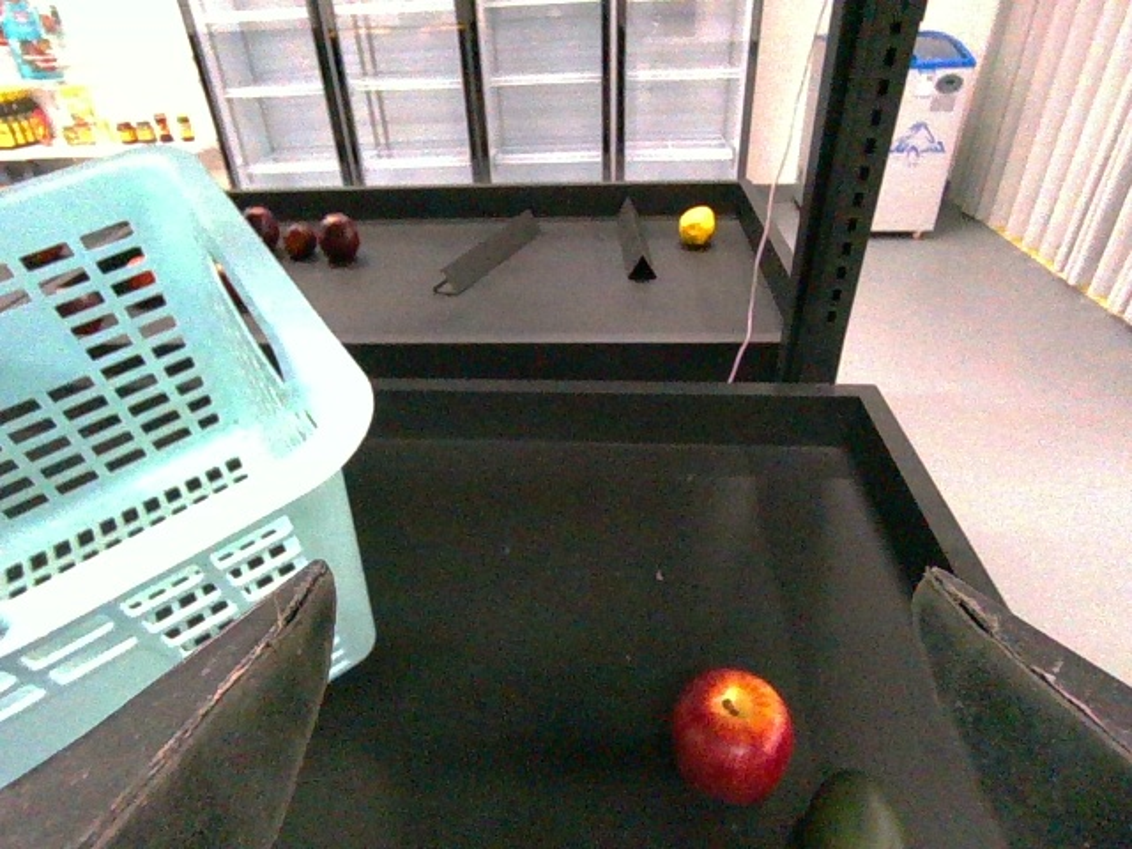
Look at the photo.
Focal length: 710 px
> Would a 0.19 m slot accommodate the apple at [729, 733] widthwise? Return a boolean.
true
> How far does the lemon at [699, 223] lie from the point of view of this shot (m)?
1.312 m
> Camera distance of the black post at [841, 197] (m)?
0.677 m
